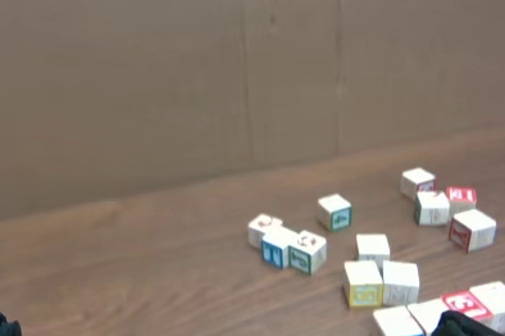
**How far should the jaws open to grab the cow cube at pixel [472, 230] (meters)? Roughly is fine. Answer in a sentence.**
It measures about 0.05 m.

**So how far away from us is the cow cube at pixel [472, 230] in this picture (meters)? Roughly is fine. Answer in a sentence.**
The depth is 0.44 m.

